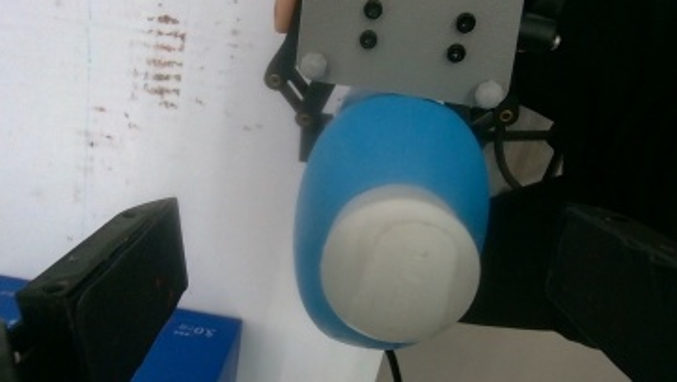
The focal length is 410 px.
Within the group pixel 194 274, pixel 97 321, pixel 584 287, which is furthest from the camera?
pixel 194 274

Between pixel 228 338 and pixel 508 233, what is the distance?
33.5 centimetres

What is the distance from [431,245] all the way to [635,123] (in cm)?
43.1

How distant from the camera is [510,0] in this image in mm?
113

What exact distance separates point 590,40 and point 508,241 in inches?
8.95

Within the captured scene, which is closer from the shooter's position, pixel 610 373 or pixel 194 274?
pixel 194 274

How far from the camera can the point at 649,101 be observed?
1.292ft

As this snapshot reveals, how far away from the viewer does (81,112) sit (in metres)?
0.335

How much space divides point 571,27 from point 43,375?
1.564 feet

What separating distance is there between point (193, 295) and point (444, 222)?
0.346 m

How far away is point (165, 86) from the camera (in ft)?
1.082

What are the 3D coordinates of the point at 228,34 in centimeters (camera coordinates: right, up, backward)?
(-8.8, 12.6, -32.1)

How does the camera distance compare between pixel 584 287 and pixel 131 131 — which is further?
pixel 131 131

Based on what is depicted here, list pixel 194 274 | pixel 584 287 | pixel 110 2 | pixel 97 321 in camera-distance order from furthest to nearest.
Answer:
pixel 194 274 > pixel 110 2 > pixel 584 287 > pixel 97 321

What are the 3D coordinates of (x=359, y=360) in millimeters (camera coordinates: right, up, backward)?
(20, -166, -396)

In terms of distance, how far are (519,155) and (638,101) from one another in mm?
542

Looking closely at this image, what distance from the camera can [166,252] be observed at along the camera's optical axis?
0.292 ft

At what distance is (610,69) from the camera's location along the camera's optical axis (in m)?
0.400

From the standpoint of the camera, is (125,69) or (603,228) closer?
(603,228)

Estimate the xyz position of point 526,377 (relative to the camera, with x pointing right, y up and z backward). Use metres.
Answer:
(0.583, -0.578, -1.269)

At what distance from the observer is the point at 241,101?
1.095 feet

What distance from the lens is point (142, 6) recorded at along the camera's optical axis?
31.4cm

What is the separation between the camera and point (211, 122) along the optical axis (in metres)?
0.338
